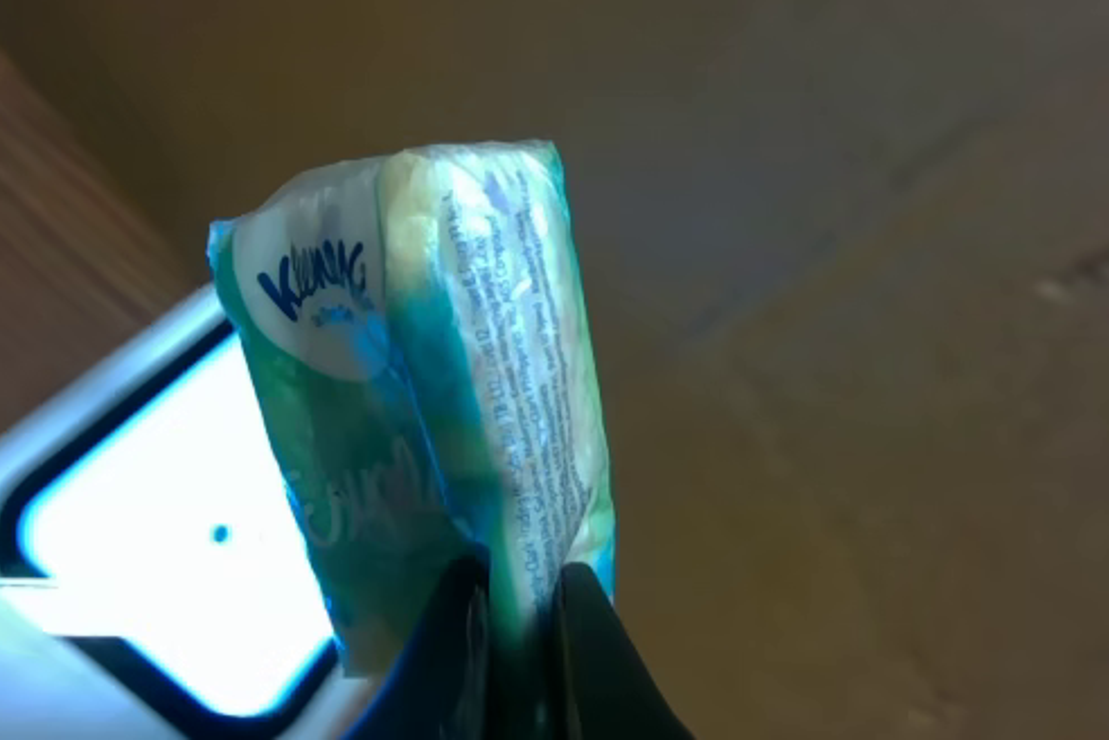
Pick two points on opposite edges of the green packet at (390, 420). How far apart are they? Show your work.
Actual size ≈ 4.7 cm
Edges: (271, 440), (596, 386)
Size in pixels = √((596 - 271)² + (440 - 386)²) = 329 px
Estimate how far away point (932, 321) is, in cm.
19.8
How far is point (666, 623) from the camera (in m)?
0.26
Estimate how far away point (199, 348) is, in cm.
16.5
